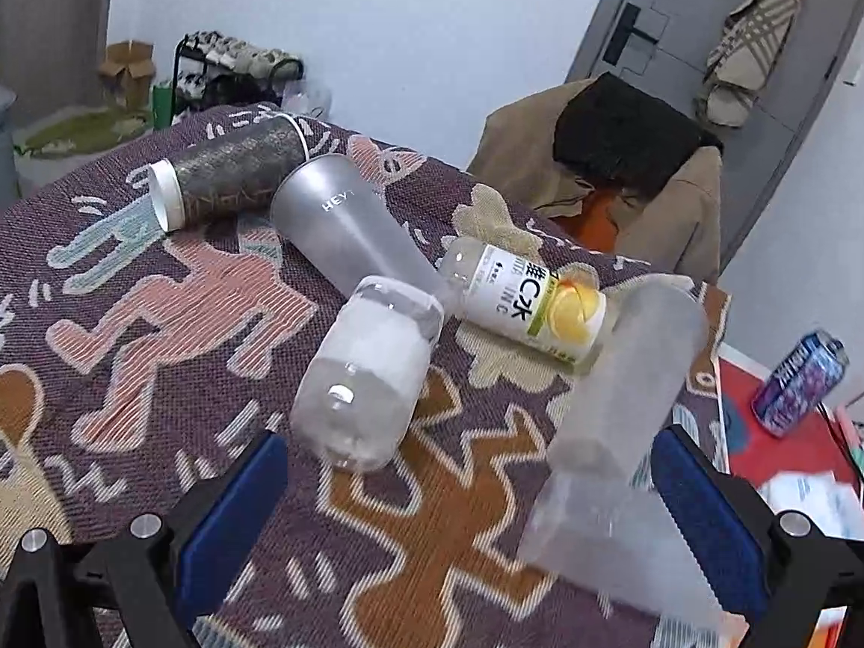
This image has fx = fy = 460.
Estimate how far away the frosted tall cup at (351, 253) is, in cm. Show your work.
Actual size ≈ 7.1 cm
Endpoints: (323, 276), (395, 218)
Apparent size = √((395 − 323)² + (276 − 218)²) = 92 px
Distance = focal length × actual size ÷ apparent size = 460 × 7.1 ÷ 92 = 35.5 cm
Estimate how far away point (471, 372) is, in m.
0.336
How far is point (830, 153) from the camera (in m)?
1.106
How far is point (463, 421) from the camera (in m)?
0.299
